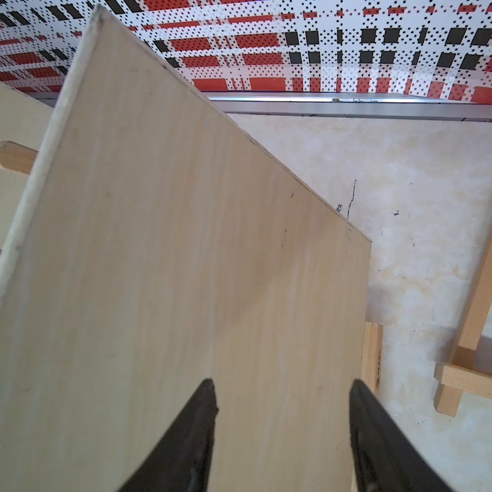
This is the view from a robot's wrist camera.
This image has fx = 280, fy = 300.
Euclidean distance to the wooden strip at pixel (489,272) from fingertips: 33.8cm
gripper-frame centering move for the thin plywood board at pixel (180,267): 4.6cm to the left, 2.1cm up
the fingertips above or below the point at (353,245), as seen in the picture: below
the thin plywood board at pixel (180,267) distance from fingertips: 6.9cm
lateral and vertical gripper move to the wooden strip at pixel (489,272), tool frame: 24.7cm to the right, 8.6cm down
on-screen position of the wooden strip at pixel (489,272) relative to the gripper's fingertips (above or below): above
